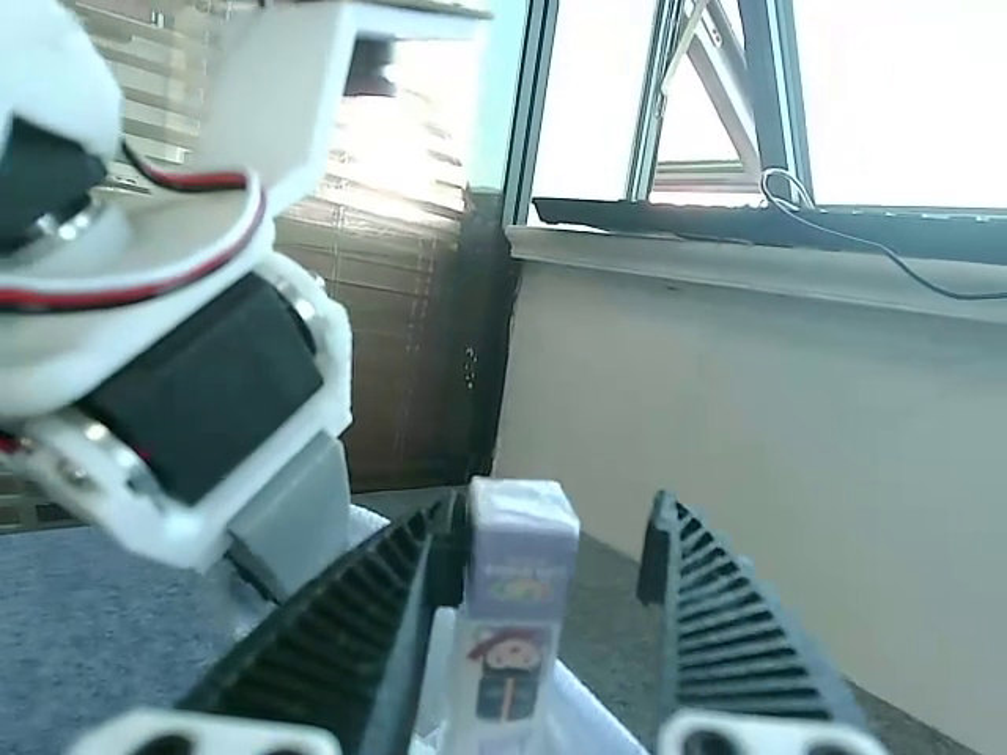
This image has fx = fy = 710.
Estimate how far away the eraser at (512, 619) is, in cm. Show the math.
Actual span ~ 1.8 cm
Edge pixels: (459, 613), (560, 625)
Apparent span = sqrt((560 - 459)**2 + (625 - 613)**2) = 102 px
Depth = focal length * actual span / apparent span = 710 * 1.8 / 102 = 12.5 cm
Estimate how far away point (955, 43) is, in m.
0.695
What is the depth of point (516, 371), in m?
0.766
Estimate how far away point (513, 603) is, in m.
0.120
